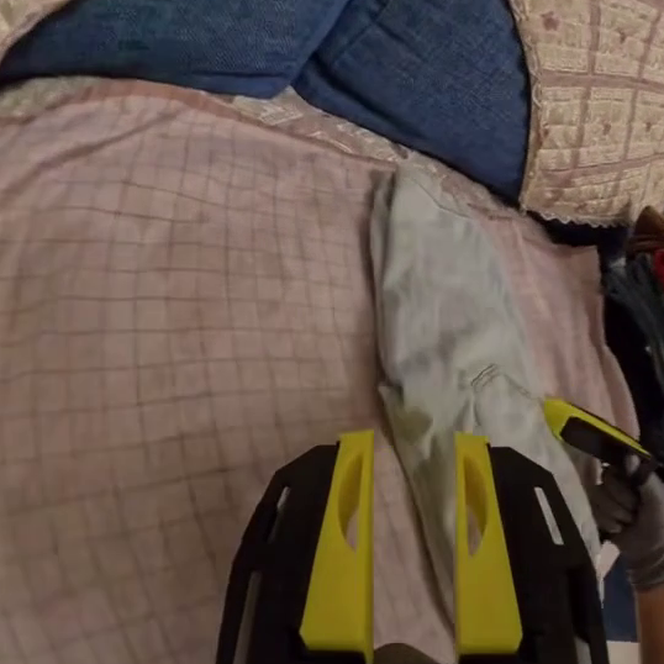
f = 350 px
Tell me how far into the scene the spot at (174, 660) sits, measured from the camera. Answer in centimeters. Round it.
13 cm
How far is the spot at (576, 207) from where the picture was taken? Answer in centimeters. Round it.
70 cm
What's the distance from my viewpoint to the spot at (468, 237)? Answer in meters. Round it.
0.47 m
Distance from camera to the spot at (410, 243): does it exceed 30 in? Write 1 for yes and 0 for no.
0
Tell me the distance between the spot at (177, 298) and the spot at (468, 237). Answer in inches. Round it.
15 in
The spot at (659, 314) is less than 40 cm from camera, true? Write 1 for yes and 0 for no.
0
